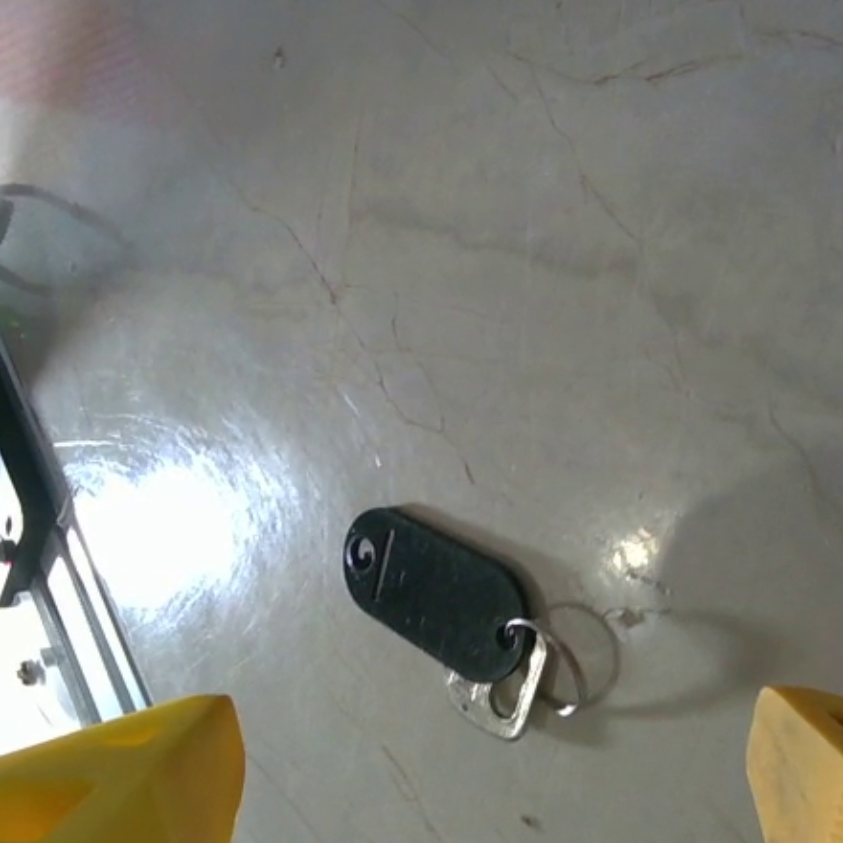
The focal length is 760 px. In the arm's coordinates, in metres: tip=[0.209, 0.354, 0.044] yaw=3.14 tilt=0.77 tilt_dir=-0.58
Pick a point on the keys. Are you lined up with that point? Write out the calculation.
Keys: pixel (437, 594)
Spot straight below the gripper: (625, 661)
Offset right in the image ≈ -0.037 m
Offset up in the image ≈ 0.005 m
Image right, in the arm's axes = (cos(yaw), sin(yaw)) = (cos(3.14), sin(3.14)) = (-1.000, 0.002)
Image up, in the arm's axes = (-sin(yaw), cos(yaw)) = (-0.002, -1.000)
Move = offset right · image right + offset up · image up = -0.037 · (-1.000, 0.002) + 0.005 · (-0.002, -1.000) = (0.037, -0.005) m
New position = tip + move = (0.209, 0.354) + (0.037, -0.005) = (0.246, 0.349) m
Length of the move = √(0.037² + (-0.005)²) = 0.037 m
Lined up (within 0.02 m)? 0.037 ≥ 0.02, so no
